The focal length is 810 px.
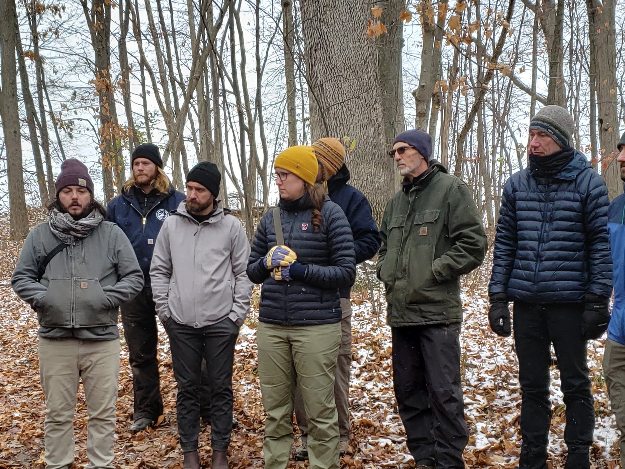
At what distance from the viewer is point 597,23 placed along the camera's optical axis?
11.5m

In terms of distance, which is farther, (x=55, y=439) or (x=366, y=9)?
(x=366, y=9)

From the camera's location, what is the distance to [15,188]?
61.0 ft

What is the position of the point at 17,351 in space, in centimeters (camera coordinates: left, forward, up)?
(416, 1117, -166)

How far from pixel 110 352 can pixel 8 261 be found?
45.2 ft

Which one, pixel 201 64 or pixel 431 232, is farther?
pixel 201 64

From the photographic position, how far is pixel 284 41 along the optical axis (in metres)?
17.8

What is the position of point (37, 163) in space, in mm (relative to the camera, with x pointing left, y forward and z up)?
(6715, 19776, 1685)

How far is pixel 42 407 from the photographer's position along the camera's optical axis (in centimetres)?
832

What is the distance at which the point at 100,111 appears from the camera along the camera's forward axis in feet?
56.5

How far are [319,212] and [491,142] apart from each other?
3066 centimetres

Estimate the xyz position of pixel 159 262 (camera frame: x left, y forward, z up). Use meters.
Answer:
(1.18, 6.19, -0.23)

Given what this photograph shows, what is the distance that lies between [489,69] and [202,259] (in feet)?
21.3

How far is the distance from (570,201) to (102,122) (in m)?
13.7

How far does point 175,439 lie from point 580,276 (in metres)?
3.70

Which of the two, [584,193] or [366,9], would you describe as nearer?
[584,193]

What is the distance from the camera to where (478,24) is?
9573mm

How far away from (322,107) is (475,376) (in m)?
3.11

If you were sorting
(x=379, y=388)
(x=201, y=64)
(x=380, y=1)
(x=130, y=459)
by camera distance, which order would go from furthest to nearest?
(x=201, y=64) → (x=380, y=1) → (x=379, y=388) → (x=130, y=459)

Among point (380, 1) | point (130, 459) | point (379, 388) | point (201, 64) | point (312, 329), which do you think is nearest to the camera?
point (312, 329)

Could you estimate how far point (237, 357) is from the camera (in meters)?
9.32

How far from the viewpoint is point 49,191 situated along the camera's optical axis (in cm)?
1854

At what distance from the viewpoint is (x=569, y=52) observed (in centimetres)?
2780
